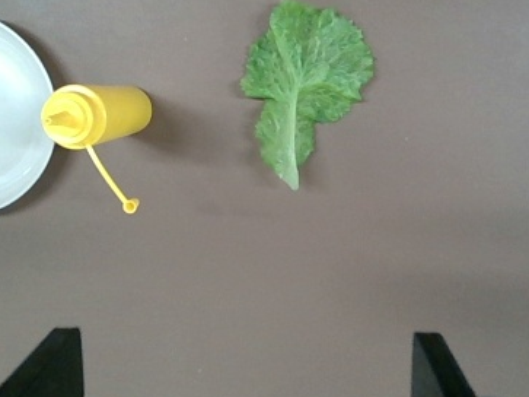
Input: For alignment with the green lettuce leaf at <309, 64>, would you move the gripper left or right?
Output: Right.
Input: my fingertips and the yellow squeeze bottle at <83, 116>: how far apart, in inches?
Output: 11.4 in.
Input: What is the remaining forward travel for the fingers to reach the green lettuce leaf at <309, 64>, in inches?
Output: 14.9 in.
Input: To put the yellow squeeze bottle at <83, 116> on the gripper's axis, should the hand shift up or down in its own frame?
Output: Up.
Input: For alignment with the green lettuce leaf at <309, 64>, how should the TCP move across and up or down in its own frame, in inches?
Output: Right by 1.3 in, up by 3.4 in.
